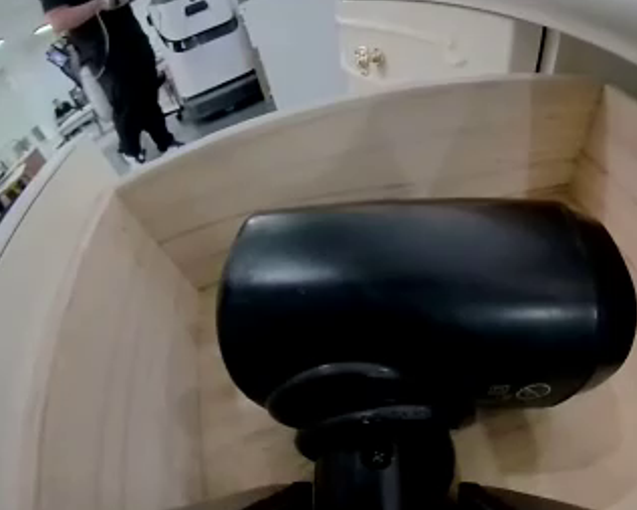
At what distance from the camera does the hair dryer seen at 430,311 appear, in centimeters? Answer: It's roughly 7.3 cm from the lens.
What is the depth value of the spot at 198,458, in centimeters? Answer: That's 11.3 cm.
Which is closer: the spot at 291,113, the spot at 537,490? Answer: Pretty sure it's the spot at 537,490.
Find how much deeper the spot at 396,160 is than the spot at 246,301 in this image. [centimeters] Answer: The spot at 396,160 is farther by 6.3 cm.
